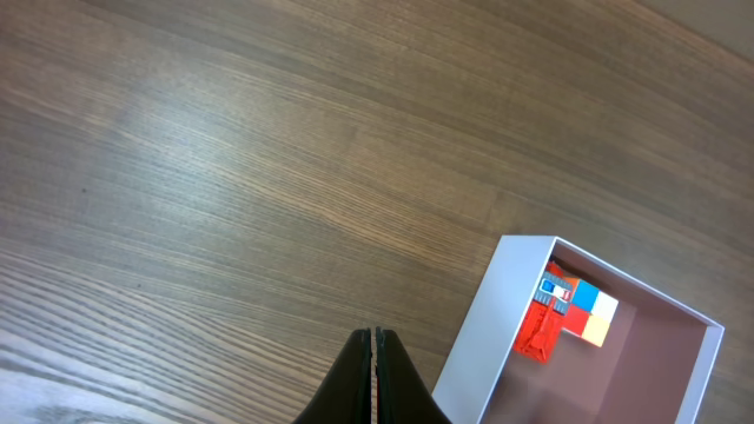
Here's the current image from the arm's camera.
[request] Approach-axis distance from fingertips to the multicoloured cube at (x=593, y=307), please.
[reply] 21.3 centimeters.
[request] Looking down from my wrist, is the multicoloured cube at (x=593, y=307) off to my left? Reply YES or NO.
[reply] NO.
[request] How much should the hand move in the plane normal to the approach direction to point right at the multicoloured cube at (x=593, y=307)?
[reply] Right by 20.4 centimeters, then down by 16.7 centimeters.
